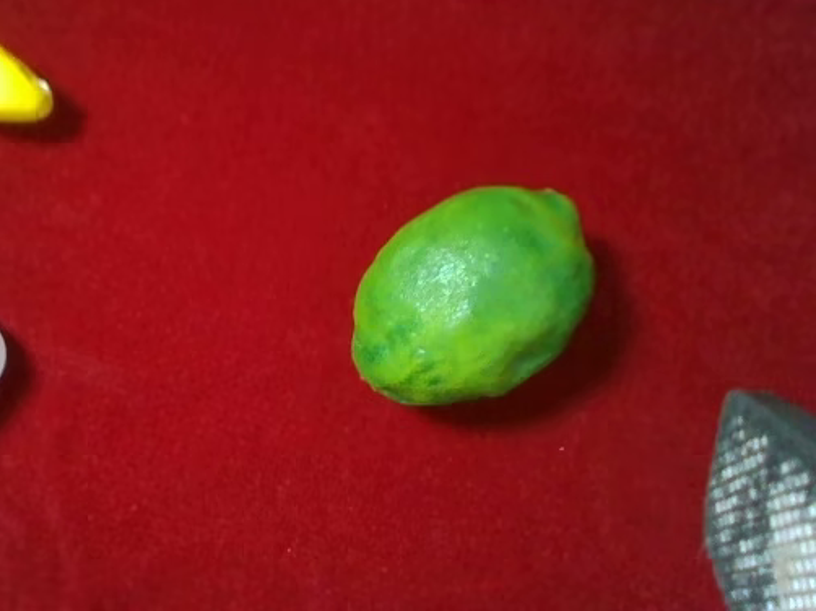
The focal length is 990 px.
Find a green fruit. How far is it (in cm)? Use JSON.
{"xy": [475, 294], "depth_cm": 30.5}
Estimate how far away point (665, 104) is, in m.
0.376
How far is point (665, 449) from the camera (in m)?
0.345
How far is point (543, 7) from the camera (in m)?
0.391
